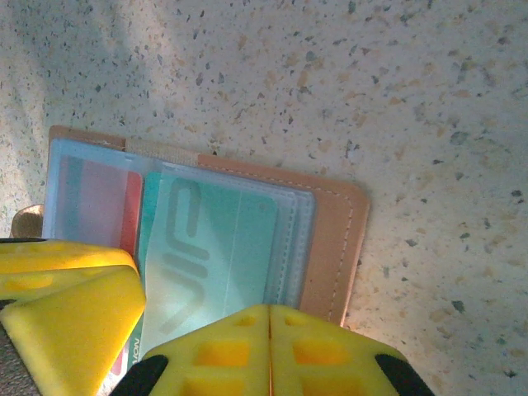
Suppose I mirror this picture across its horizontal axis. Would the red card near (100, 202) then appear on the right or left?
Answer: left
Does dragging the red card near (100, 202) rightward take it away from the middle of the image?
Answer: no
